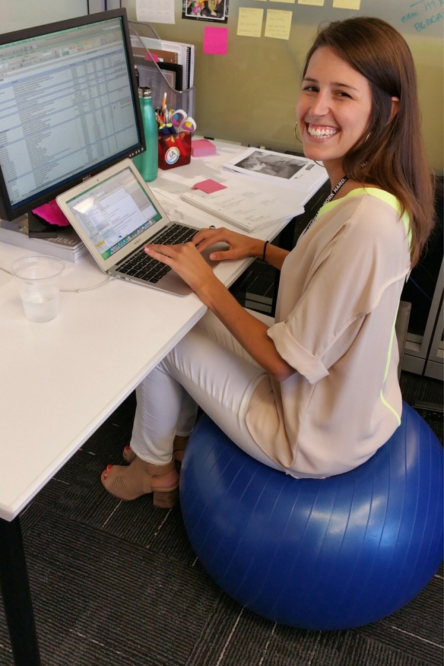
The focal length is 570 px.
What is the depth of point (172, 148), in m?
1.819
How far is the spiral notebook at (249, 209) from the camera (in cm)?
160.8
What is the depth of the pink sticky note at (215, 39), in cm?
206.1
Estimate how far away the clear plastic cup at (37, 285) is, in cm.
109.0
